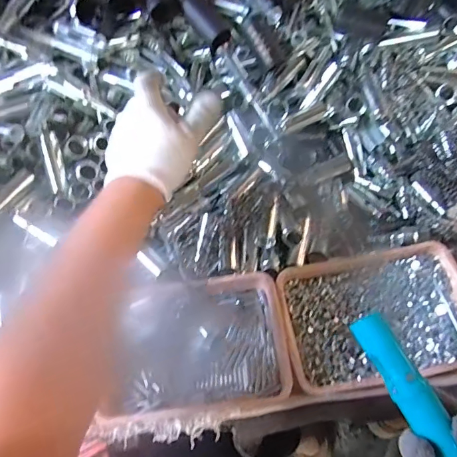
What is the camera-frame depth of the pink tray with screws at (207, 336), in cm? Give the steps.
Edges: (102, 410), (292, 386)
True size parallel to the image plane ~ 20.9 cm
Apparent size = sqrt((292 - 102)**2 + (410 - 386)**2) = 192 px
Focal length ~ 410 px
Depth = focal length * true size / apparent size = 410 * 20.9 / 192 = 44.6 cm
